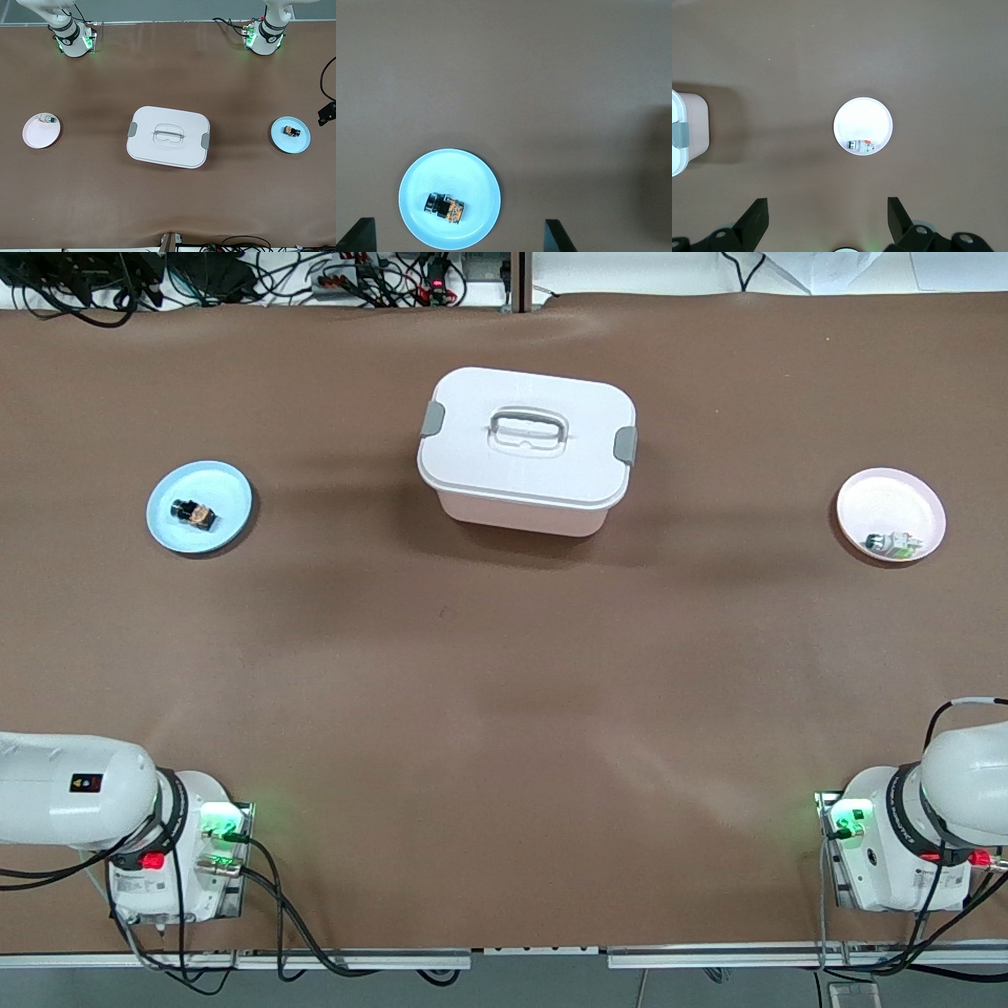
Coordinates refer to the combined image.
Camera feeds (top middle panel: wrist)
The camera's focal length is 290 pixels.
Question: How far past the fingertips, in the pointing direction, is the orange switch at (444, 208)?
A: 23.2 inches
B: 13.1 inches
Answer: B

Question: Is the fingertip distance to the blue plate at (476, 182) shorter than 6 inches?
A: No
B: Yes
Answer: A

Question: Checking alignment with the orange switch at (444, 208): does the arm go left or right?
A: left
B: right
Answer: A

